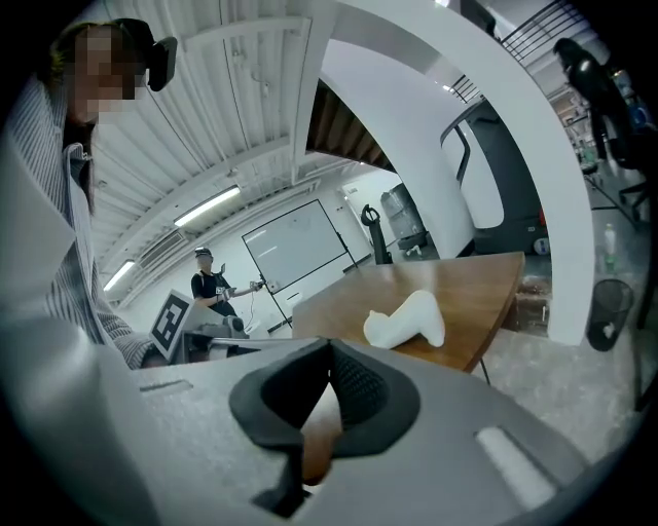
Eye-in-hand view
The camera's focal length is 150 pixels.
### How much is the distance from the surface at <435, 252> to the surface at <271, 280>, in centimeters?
229 cm

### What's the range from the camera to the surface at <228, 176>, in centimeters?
172 cm

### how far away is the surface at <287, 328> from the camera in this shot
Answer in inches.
122 in

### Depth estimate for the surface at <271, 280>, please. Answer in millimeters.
2144 mm

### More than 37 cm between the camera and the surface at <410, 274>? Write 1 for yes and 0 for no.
1

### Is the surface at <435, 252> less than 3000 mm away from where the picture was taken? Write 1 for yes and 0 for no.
1

